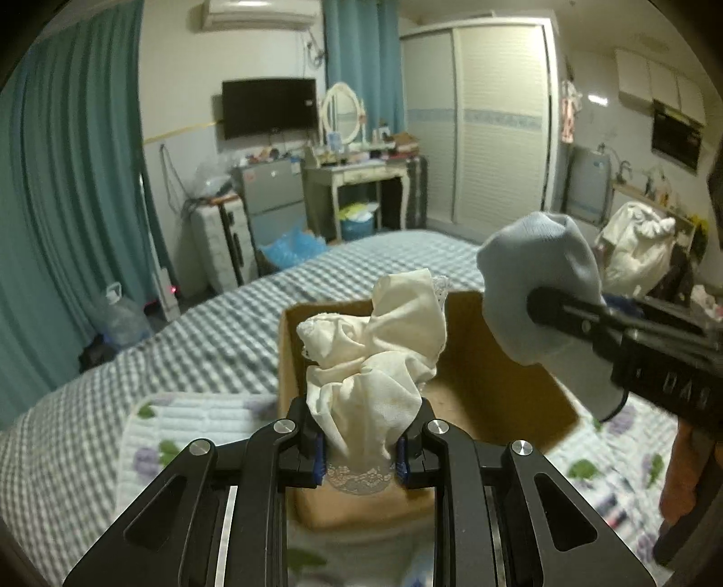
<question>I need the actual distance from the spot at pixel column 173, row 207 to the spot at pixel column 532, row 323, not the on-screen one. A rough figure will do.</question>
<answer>The straight-line distance between the spot at pixel column 173, row 207 and the spot at pixel column 532, row 323 is 6 feet.</answer>
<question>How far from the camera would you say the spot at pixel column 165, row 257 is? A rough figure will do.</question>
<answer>The camera depth at the spot at pixel column 165, row 257 is 5 feet.</answer>
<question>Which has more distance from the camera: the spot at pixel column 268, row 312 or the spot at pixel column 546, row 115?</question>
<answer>Given the spot at pixel column 546, row 115 and the spot at pixel column 268, row 312, the farther one from the lens is the spot at pixel column 546, row 115.</answer>
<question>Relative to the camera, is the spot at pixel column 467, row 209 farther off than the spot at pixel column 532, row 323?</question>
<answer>Yes.</answer>
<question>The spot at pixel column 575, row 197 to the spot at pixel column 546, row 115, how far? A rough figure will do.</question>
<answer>The distance separating the spot at pixel column 575, row 197 and the spot at pixel column 546, row 115 is roughly 4 feet.</answer>
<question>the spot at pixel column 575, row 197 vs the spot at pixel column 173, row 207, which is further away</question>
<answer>In terms of distance to the camera, between the spot at pixel column 575, row 197 and the spot at pixel column 173, row 207 the larger belongs to the spot at pixel column 575, row 197.</answer>
